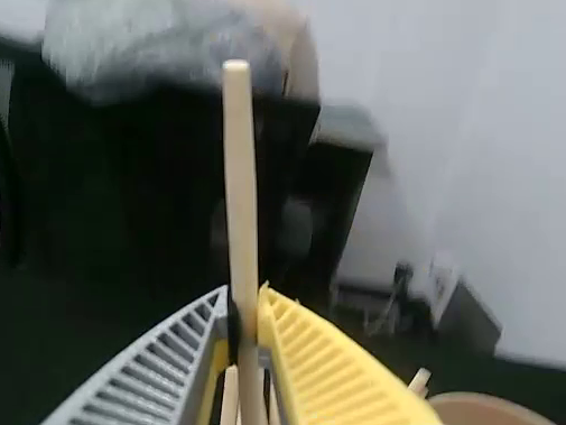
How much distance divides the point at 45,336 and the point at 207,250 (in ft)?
0.933

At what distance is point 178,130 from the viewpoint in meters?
0.583

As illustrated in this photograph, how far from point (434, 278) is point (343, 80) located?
0.693m

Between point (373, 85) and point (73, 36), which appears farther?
point (373, 85)

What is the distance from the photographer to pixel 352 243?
1.817 metres

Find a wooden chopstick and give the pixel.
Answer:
(238, 166)

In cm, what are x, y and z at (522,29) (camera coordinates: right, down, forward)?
(62.6, -47.8, 134.9)

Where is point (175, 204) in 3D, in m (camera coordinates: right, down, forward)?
(-0.137, -0.010, 0.646)

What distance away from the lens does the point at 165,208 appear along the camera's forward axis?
0.644 metres

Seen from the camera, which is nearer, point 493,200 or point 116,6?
point 116,6

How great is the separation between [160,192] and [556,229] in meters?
0.898

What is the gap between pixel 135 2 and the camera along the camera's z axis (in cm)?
47.7

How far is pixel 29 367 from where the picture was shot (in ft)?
1.385

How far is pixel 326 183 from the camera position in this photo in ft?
5.181

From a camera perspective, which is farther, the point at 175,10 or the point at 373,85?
the point at 373,85

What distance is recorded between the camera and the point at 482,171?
1458 millimetres

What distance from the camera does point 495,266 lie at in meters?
1.335

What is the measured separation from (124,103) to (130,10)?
114 mm
